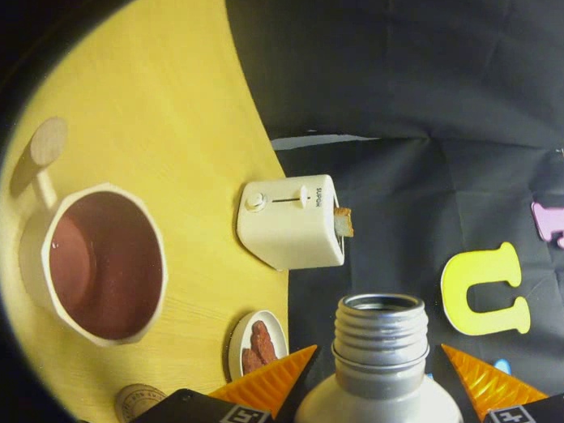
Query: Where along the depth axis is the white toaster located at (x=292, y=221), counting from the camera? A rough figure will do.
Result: 17 in
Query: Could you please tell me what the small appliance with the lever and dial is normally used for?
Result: Toasting bread
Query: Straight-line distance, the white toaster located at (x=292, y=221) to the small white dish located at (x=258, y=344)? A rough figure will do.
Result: 9 in
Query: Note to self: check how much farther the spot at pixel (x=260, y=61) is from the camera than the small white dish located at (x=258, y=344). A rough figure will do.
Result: 19 in
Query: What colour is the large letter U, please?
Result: Yellow
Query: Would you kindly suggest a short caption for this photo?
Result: Gripper's view of a toy kitchen scene
